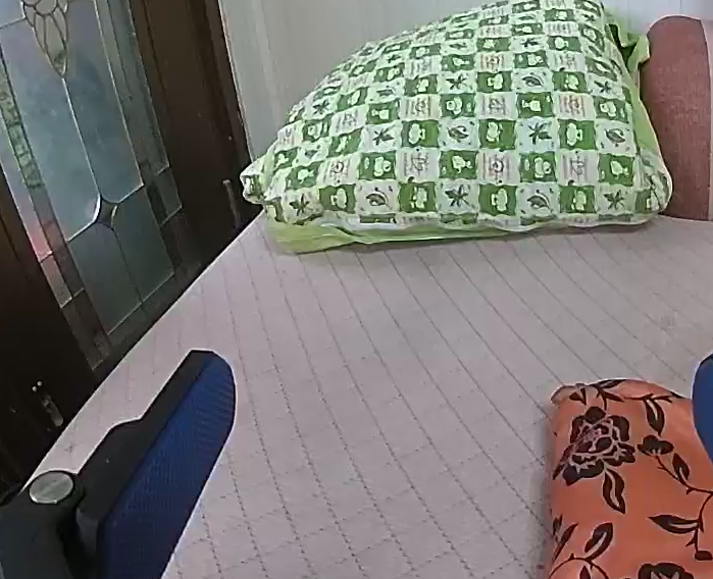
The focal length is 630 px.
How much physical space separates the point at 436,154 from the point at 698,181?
377 millimetres

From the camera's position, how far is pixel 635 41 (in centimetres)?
85.2

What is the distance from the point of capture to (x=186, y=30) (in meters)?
1.141

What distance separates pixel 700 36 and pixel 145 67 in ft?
3.190

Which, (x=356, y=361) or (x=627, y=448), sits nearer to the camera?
(x=627, y=448)

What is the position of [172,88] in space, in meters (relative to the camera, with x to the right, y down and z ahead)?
(-0.371, -0.378, 1.144)

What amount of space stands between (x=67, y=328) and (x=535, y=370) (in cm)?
77.3

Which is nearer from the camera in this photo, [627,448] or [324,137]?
[627,448]

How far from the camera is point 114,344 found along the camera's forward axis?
110.9cm

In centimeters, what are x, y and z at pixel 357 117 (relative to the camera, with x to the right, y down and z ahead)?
(-0.1, -21.6, 76.9)

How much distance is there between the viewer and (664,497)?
1.222 ft

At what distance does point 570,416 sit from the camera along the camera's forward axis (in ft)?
1.546

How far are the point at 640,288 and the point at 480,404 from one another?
0.251 m

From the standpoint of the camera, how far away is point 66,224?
0.975 metres

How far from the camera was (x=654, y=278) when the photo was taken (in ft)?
2.201

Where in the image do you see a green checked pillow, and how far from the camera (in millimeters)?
(463, 128), 724 millimeters

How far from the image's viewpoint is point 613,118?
69.3cm

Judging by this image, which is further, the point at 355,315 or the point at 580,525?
the point at 355,315
